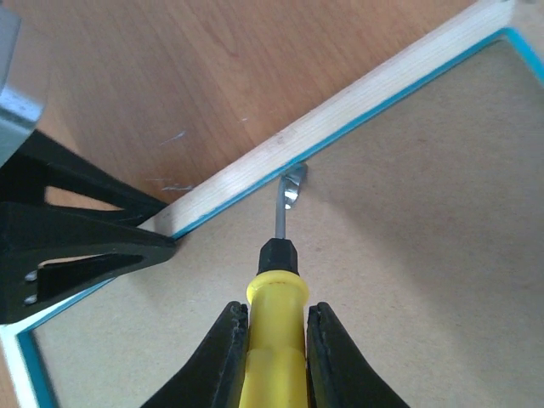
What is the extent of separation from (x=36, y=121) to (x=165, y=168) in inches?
4.49

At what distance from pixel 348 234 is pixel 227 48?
0.122 meters

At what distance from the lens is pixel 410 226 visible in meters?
0.142

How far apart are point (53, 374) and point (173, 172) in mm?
154

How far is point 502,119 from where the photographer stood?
13.2 cm

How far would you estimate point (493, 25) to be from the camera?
0.130 metres

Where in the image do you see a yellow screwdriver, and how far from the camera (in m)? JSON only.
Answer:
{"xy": [274, 290], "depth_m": 0.093}

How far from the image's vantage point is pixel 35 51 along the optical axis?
3.44 inches

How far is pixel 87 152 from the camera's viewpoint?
0.218 meters

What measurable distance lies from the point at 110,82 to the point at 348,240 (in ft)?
0.588

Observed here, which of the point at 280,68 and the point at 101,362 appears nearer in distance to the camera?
the point at 280,68

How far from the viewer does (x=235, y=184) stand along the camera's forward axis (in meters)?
0.160

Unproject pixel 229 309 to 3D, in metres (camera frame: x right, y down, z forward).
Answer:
(-0.010, 0.026, 0.081)

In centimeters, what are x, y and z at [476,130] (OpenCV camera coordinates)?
(8.4, -2.9, 13.5)

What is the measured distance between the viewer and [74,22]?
0.227m

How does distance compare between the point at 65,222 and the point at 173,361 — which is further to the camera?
the point at 173,361

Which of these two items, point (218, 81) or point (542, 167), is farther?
point (218, 81)

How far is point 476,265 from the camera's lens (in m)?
0.133
